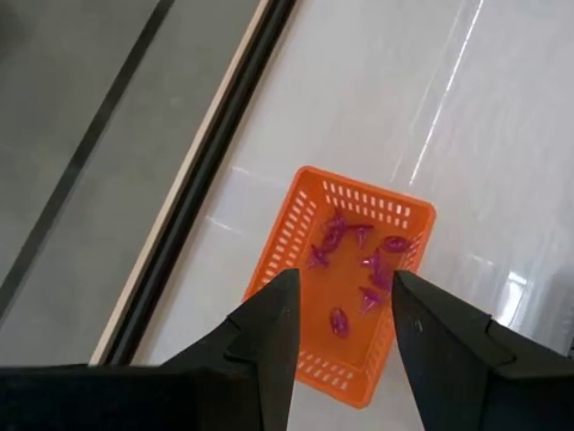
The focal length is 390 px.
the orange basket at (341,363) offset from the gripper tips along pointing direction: 16 cm.
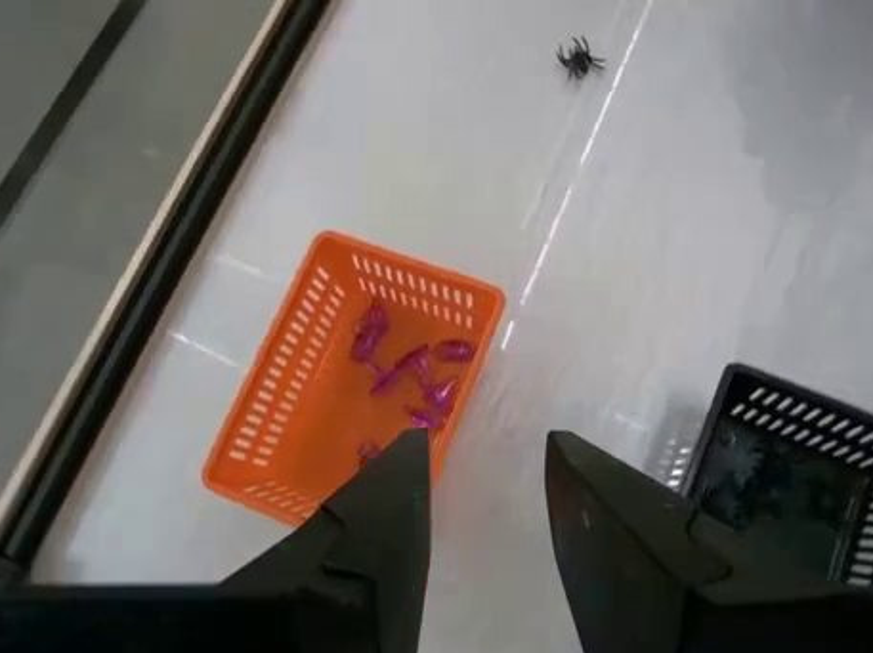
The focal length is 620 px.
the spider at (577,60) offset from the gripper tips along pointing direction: 37 cm.
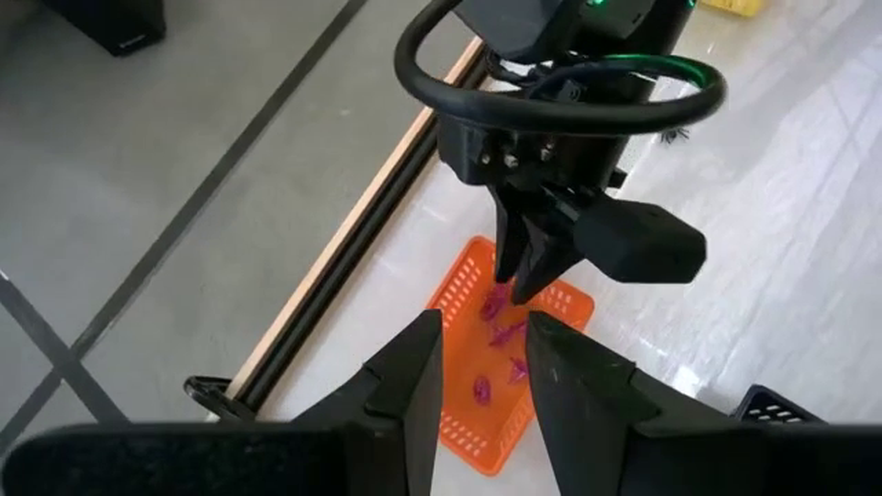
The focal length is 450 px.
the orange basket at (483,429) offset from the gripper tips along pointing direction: 21 cm.
